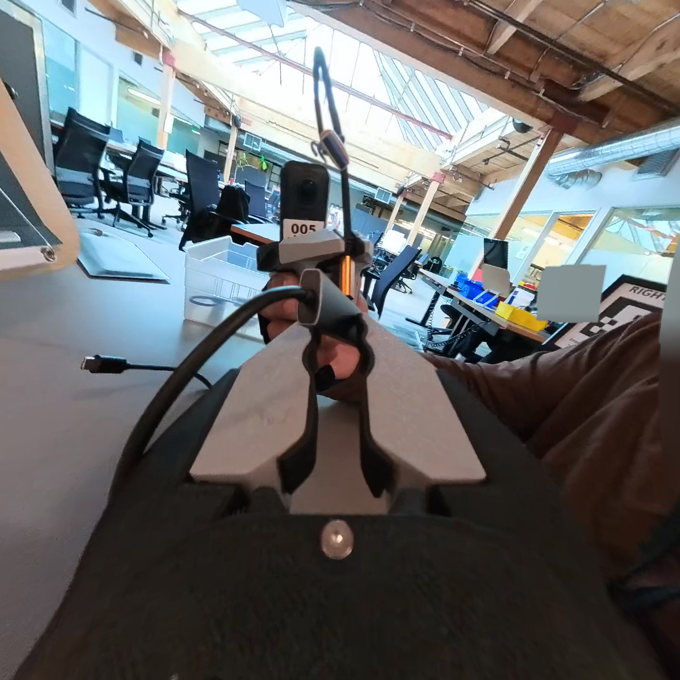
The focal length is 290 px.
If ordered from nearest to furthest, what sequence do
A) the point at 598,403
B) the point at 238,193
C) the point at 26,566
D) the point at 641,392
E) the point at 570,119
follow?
1. the point at 26,566
2. the point at 641,392
3. the point at 598,403
4. the point at 238,193
5. the point at 570,119

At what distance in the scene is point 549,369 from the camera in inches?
15.11

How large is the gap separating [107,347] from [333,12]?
15.257ft

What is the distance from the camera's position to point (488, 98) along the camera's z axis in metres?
3.53

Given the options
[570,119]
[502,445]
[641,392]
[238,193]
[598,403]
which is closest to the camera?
[502,445]

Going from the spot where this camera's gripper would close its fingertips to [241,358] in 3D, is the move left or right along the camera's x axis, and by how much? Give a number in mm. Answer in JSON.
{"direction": "left", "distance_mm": 131}

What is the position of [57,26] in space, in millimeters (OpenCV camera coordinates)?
(-4526, -5013, 4565)

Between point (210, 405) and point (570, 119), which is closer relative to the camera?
point (210, 405)

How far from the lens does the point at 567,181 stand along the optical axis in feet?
14.21

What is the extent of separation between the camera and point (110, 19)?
491.4 centimetres

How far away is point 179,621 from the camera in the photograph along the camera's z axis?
41mm

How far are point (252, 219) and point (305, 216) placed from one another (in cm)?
229.8

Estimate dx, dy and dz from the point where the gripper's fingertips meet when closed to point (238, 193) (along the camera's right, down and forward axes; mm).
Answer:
(-675, -955, 1740)

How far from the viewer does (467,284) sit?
3021 millimetres

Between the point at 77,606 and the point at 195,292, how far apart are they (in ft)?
1.32

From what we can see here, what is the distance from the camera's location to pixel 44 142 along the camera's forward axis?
684mm

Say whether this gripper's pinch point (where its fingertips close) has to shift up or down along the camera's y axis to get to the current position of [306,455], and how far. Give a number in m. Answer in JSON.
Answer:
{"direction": "down", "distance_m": 0.044}

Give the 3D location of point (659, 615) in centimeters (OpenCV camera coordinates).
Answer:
(23.6, 20.4, 21.1)

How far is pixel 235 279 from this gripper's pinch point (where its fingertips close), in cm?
28.7

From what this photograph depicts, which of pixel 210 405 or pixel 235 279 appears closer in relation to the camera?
pixel 210 405

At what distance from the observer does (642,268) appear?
11.888 feet

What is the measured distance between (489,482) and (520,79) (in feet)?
16.45

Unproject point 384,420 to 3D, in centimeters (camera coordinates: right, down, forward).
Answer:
(1.2, 2.2, 7.7)

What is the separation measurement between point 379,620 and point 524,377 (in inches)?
17.29

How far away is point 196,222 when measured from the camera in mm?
1953

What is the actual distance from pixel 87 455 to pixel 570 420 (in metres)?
0.48

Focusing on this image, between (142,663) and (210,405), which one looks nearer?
(142,663)
